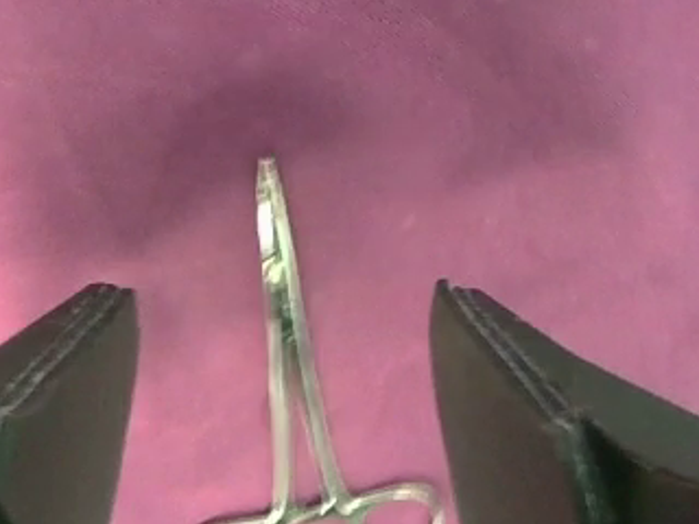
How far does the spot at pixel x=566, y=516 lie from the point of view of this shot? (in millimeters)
About 83 mm
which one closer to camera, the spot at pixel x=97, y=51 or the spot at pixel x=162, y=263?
The spot at pixel x=97, y=51
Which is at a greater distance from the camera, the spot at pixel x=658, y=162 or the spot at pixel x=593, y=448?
The spot at pixel x=658, y=162
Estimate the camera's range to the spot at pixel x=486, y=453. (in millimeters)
About 116 mm
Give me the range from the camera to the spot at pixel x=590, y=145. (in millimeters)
About 171 mm
